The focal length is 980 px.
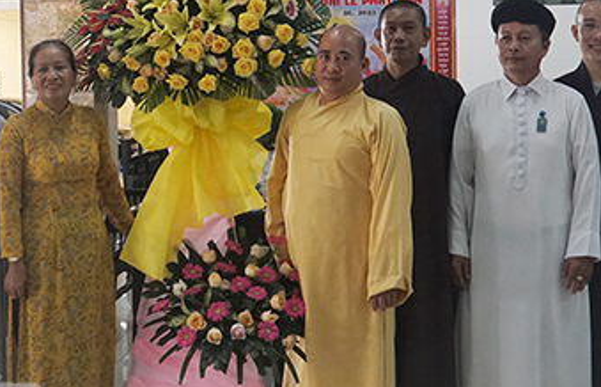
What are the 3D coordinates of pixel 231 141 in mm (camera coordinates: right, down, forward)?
(-249, -188, 3499)

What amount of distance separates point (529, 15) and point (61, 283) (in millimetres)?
1913

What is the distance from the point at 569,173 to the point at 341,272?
91 centimetres

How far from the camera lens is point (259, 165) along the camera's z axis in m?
3.52

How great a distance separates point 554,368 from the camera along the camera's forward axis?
357 cm

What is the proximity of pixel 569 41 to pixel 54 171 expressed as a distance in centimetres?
1169

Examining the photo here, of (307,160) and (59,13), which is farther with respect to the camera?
(59,13)

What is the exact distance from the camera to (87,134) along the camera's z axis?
133 inches

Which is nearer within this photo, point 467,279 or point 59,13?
point 467,279

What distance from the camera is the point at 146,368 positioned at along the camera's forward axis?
11.8 ft

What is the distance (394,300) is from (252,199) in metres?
0.61

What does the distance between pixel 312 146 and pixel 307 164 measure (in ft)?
0.21

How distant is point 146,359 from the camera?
3.61m

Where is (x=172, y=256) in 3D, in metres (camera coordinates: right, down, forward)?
(-0.46, 0.23, 3.53)

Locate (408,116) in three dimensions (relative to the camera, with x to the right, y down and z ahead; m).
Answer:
(0.40, -0.29, 3.65)

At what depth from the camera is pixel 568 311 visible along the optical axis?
357cm

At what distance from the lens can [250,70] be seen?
3214 millimetres

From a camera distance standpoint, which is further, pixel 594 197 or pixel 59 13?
pixel 59 13

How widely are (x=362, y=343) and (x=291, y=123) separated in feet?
2.58

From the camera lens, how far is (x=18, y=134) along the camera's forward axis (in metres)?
3.34

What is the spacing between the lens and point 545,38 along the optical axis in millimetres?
3586
